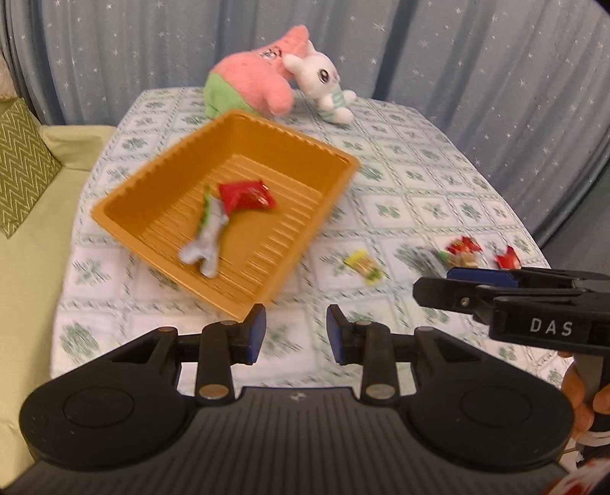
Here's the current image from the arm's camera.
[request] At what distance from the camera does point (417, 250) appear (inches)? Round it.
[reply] 15 in
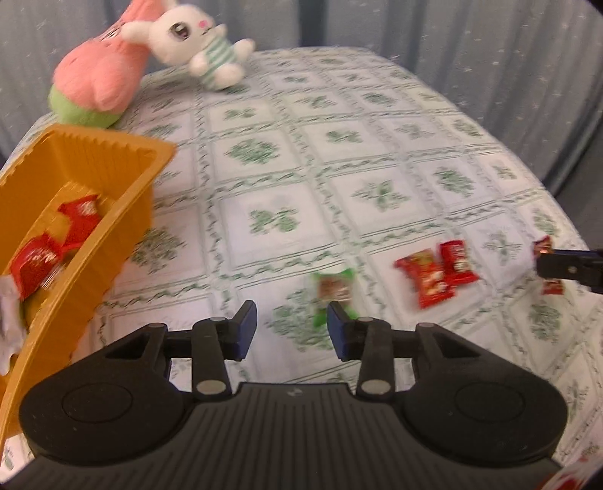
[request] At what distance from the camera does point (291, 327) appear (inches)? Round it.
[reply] 7 in
